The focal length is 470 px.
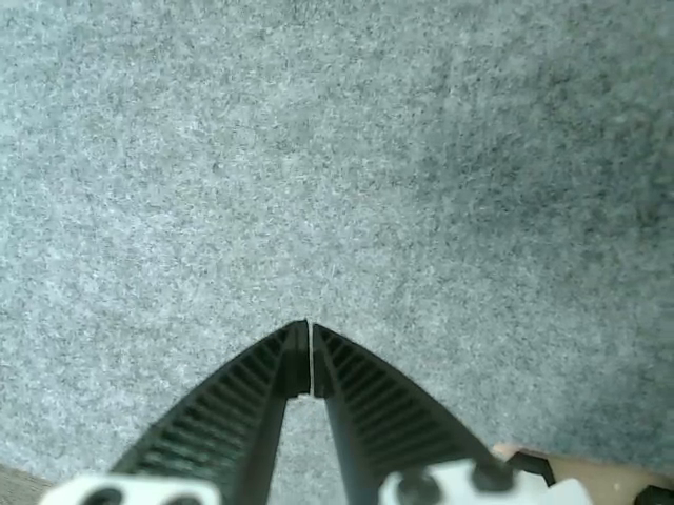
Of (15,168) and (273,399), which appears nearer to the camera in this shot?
(273,399)

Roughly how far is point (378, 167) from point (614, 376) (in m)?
0.130

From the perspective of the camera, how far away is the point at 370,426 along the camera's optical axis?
91 mm

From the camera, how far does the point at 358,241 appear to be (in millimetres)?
209

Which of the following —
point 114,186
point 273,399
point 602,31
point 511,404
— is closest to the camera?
point 273,399

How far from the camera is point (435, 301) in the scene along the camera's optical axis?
8.10 inches

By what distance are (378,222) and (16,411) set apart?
0.224 m

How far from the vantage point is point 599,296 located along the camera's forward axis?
0.193 m

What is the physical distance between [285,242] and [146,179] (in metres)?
0.073

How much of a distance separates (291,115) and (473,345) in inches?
4.99

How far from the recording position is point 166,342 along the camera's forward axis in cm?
23.6

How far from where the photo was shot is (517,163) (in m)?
0.191

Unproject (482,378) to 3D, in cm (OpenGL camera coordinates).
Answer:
(6.4, -5.4, -20.5)

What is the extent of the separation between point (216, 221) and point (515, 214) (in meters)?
0.131

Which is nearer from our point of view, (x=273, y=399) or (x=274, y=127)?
(x=273, y=399)

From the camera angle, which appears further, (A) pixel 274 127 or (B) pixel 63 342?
(B) pixel 63 342

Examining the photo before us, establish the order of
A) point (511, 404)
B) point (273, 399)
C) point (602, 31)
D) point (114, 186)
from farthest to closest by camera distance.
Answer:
point (114, 186) → point (511, 404) → point (602, 31) → point (273, 399)

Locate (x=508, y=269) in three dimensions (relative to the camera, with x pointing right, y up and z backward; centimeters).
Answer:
(7.2, -0.7, -19.8)

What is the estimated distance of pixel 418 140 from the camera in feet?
0.647

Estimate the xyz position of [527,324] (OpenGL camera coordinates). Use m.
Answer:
(0.080, -0.030, -0.199)

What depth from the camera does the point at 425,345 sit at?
8.25 inches

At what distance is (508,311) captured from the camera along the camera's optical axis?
0.656 feet

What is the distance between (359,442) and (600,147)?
0.157m
